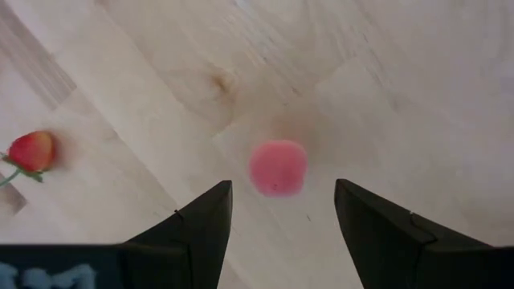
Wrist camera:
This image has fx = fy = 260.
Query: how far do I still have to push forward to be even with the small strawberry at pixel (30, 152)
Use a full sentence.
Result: Looking down the gripper's axis, the fingertips are behind the small strawberry at pixel (30, 152) by 5.3 cm.
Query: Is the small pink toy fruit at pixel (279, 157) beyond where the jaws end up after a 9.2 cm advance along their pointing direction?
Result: No
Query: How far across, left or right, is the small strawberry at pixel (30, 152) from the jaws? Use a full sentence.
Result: The lateral offset of the small strawberry at pixel (30, 152) from the gripper fingertips is 15.3 cm left.
